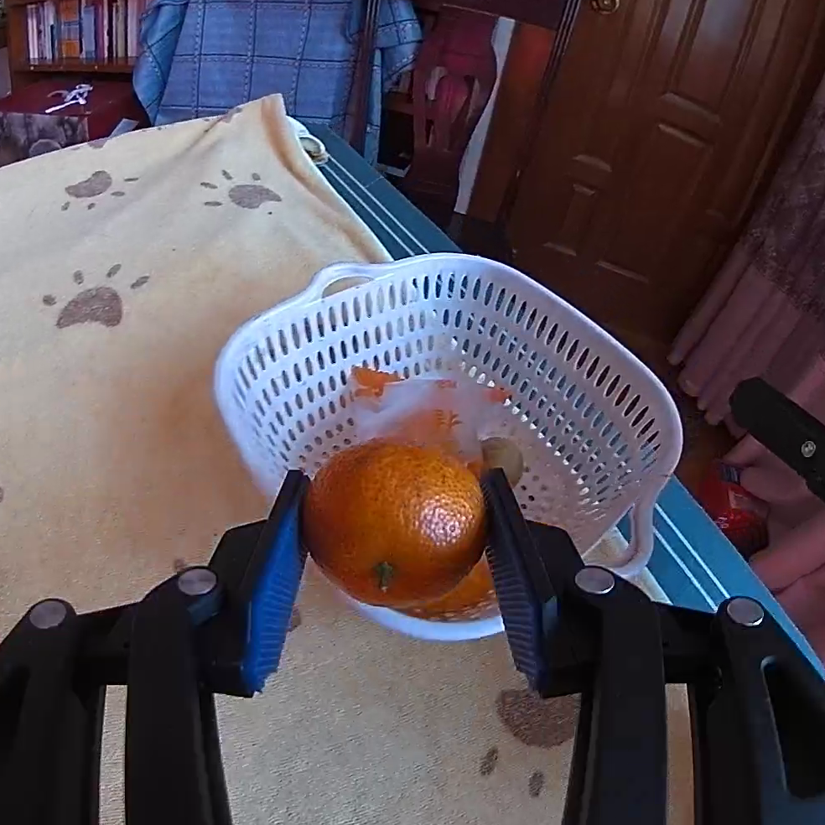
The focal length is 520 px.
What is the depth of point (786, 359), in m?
1.006
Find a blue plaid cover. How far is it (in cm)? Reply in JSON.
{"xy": [253, 15], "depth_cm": 89.9}
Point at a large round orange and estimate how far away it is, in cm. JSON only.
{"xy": [392, 518], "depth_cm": 9.6}
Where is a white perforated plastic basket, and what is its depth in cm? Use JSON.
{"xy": [593, 424], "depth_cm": 23.9}
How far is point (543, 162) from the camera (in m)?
1.326
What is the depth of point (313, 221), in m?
0.394
